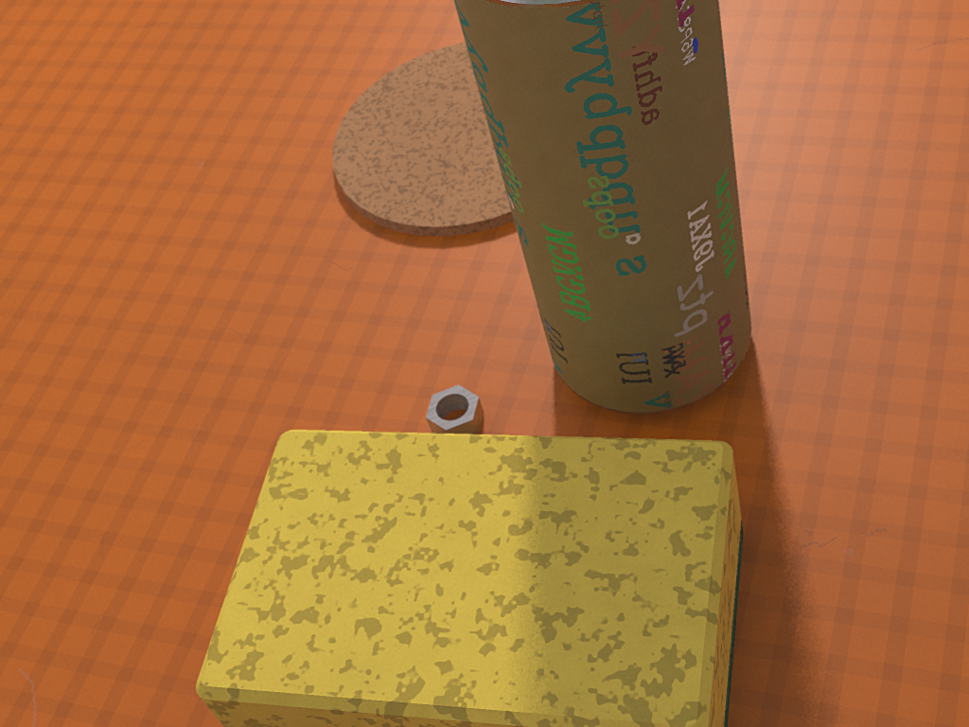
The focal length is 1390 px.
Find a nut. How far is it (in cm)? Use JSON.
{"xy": [453, 403], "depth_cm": 36.8}
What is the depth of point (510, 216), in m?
0.41
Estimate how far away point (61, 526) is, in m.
0.37
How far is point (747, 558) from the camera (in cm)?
32.3
